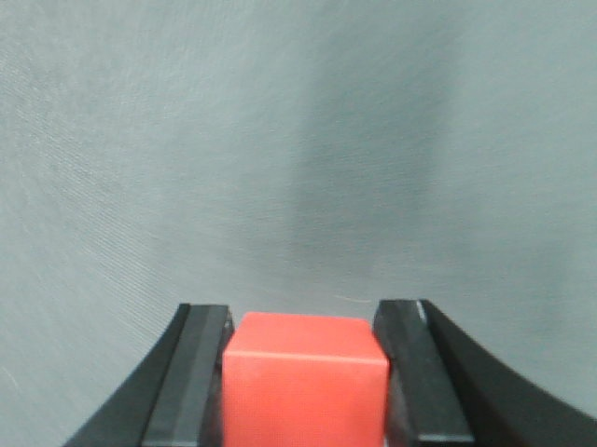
Can you tell how far the point at (522,240) is from the camera? In inches, please. Reply in plain English.
Maybe 7.5 inches.
The point at (78,204) farther than the point at (219,378) by? In inches, please. Reply in plain English.
4.5 inches behind.
Estimate the distance between the camera and the point at (382,114). In inches, please. Reply in plain English.
It's about 7.8 inches away.
Has the point at (473,156) got more than 3 inches of space between it and the camera? Answer yes or no.
Yes.
Estimate depth: the point at (517,45). In inches, please. Reply in plain English.
About 7.8 inches.
